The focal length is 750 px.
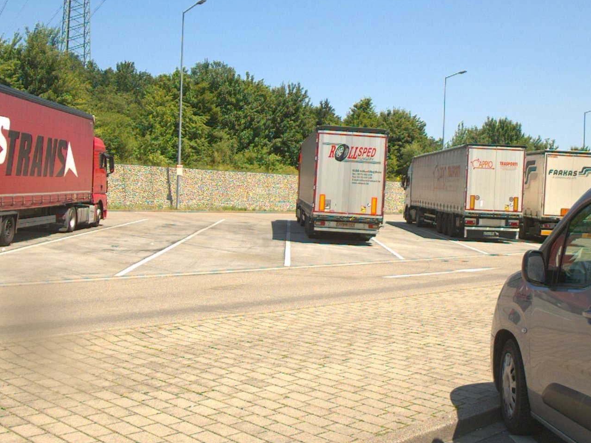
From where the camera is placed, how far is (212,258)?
777 inches

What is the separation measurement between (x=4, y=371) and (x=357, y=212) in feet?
69.3

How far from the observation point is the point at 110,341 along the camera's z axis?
7.35 m

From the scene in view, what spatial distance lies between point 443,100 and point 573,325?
6646 centimetres

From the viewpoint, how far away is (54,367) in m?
6.29

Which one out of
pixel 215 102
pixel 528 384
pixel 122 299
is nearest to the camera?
pixel 528 384

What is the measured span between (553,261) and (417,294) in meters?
6.92

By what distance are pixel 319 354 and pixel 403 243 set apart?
22.2 metres

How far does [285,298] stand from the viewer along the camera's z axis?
12.0 meters

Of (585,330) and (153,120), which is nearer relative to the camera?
(585,330)

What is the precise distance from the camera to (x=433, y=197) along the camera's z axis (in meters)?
38.8

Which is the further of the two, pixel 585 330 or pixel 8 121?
pixel 8 121

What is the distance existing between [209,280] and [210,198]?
118 feet

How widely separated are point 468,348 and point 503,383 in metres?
2.10

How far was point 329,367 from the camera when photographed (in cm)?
649

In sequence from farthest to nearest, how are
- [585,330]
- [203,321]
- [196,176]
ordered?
[196,176] > [203,321] > [585,330]

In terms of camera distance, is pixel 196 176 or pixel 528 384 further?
pixel 196 176

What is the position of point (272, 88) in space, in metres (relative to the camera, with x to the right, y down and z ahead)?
(-1.91, -10.51, 62.13)

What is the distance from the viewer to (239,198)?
52.5m

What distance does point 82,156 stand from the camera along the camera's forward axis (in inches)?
1048

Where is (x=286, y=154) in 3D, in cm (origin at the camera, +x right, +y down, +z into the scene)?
(-71, -503, 5907)

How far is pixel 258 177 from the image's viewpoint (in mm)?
54007

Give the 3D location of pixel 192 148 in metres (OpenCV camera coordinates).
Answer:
(-7.24, -4.89, 52.60)
